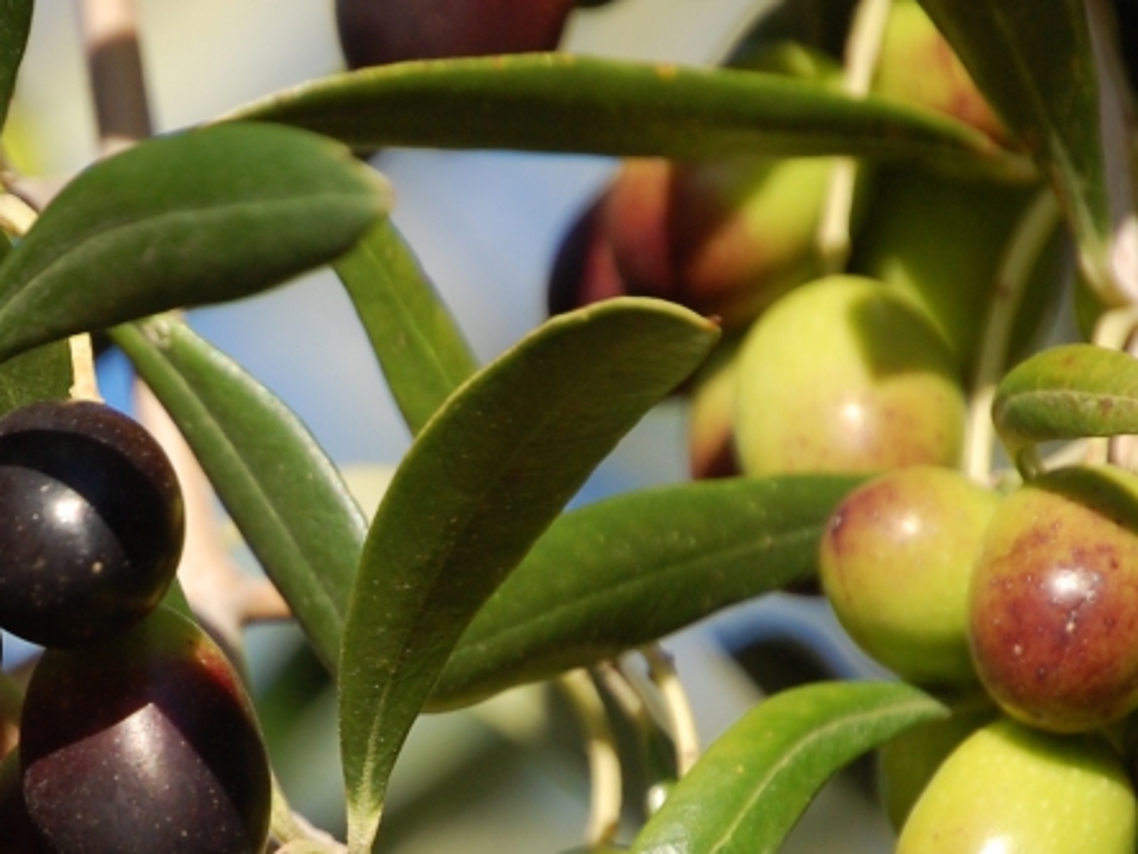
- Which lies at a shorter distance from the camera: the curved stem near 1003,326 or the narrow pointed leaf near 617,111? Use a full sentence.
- Weighing the curved stem near 1003,326 against the narrow pointed leaf near 617,111 for camera distance, the nearer is the narrow pointed leaf.
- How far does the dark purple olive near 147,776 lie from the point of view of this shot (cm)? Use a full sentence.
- The depth at the dark purple olive near 147,776 is 22.3 cm.
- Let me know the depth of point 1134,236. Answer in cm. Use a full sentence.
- Looking through the camera, point 1134,236 is about 27.4 cm away.
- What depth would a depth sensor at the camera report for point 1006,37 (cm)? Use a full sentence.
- Along the camera's viewing axis, point 1006,37 is 26.4 cm out.
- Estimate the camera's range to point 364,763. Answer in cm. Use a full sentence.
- The depth at point 364,763 is 23.6 cm.
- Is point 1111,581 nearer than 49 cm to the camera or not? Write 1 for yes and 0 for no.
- 1
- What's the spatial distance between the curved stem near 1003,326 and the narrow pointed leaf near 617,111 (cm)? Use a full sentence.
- Between the curved stem near 1003,326 and the narrow pointed leaf near 617,111, the distance is 7.1 cm.
